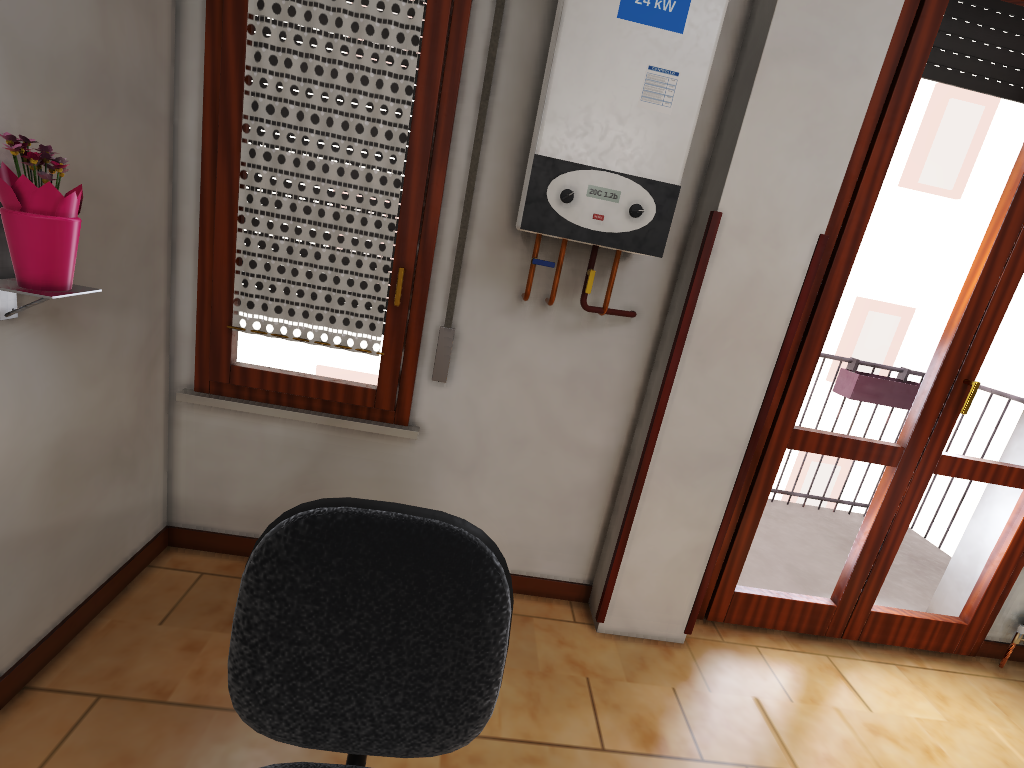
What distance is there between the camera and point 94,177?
127.4cm

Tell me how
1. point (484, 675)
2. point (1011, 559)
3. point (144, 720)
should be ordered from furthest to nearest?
point (1011, 559) > point (144, 720) > point (484, 675)

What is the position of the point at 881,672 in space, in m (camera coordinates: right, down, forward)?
(1.427, 1.114, 2.012)

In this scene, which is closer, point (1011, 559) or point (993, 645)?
point (1011, 559)

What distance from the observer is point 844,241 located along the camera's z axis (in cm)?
169.1

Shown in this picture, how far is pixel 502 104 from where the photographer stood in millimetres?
1565

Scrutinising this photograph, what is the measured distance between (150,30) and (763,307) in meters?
1.88

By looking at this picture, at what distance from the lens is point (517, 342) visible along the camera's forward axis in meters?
1.77

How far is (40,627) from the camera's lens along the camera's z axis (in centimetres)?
135.8

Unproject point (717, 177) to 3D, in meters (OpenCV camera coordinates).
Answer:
(0.613, -0.616, 1.554)

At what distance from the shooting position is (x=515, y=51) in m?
1.53

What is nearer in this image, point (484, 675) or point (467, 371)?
point (484, 675)

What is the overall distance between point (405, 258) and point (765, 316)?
1.14 meters

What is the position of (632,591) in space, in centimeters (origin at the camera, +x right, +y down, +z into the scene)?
(43.3, 74.5, 187.2)

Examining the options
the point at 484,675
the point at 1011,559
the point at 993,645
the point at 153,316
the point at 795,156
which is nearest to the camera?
the point at 484,675

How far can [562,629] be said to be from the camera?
1.90m

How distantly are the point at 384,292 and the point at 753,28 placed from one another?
1324 mm

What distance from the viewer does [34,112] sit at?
1082 mm

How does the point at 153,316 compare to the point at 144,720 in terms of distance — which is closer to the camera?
the point at 144,720

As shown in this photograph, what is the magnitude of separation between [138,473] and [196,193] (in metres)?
0.91

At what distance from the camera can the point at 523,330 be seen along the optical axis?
5.776 ft

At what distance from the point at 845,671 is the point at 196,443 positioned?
2533 mm

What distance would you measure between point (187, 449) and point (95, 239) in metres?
0.79
